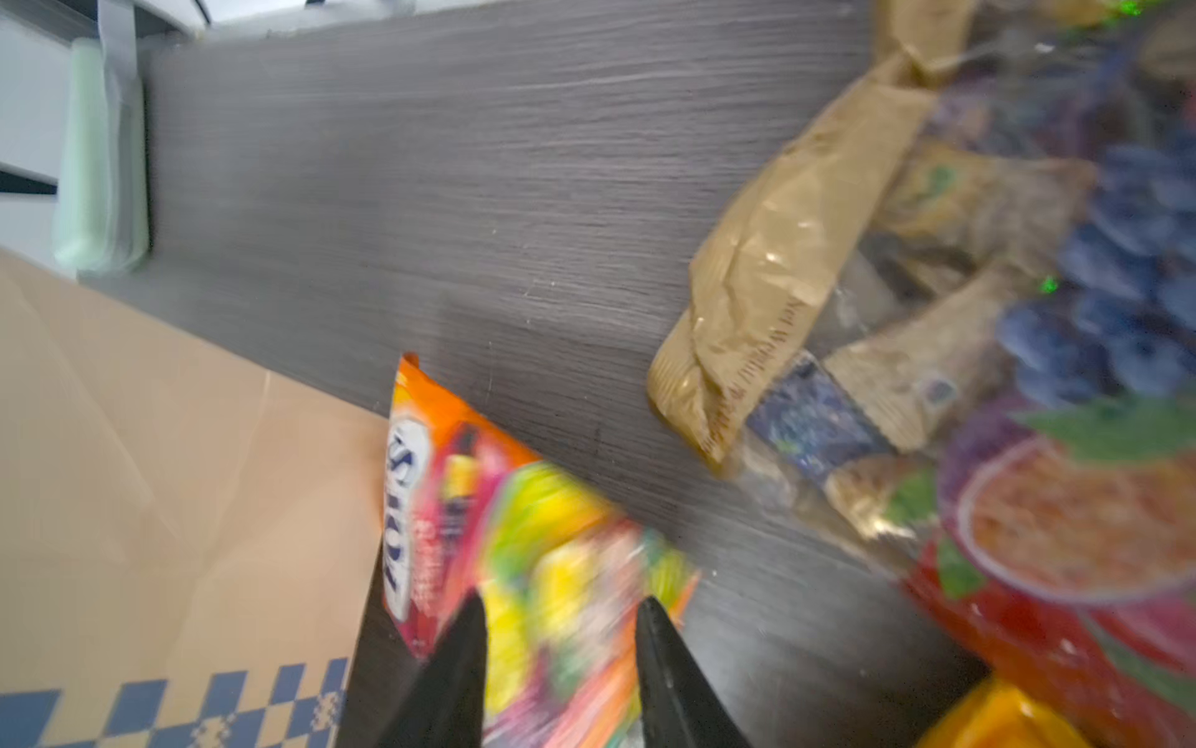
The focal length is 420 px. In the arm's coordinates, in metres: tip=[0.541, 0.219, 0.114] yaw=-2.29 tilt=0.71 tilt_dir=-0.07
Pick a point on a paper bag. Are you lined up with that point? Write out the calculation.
Paper bag: pixel (193, 479)
Spot straight below the gripper: (666, 523)
Error right in the picture ≈ -0.131 m
Error up in the picture ≈ 0.022 m
Picture right, in the arm's axes = (cos(yaw), sin(yaw)) = (cos(-2.29), sin(-2.29)) = (-0.659, -0.752)
Picture up, in the arm's axes = (-sin(yaw), cos(yaw)) = (0.752, -0.659)
Move = error right × picture right + error up × picture up = -0.131 × (-0.659, -0.752) + 0.022 × (0.752, -0.659) = (0.103, 0.084) m
Goal = tip + move = (0.541, 0.219) + (0.103, 0.084) = (0.644, 0.303) m
Distance to move = √(0.103² + 0.084²) = 0.133 m
Lined up (within 0.02 m)? 0.133 ≥ 0.02, so no
